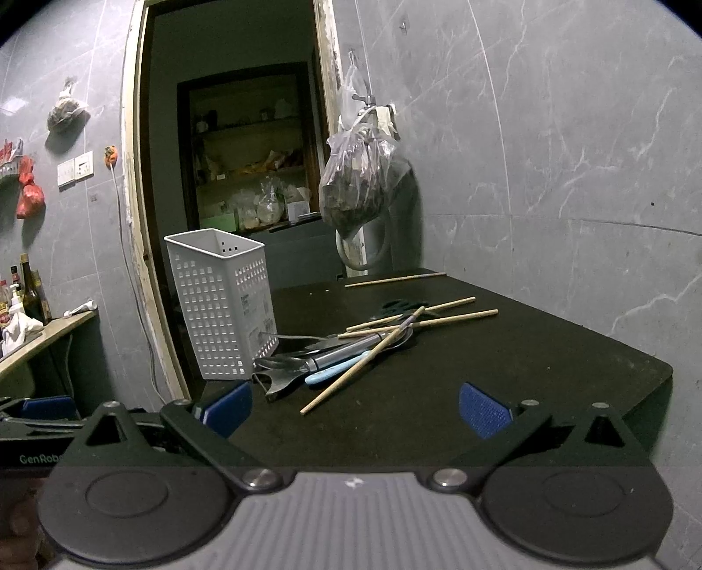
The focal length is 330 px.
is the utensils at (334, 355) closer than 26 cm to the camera Nope.
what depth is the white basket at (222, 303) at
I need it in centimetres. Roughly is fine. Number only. 33
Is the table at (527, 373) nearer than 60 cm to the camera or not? Yep.
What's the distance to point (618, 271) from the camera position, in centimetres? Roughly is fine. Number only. 30
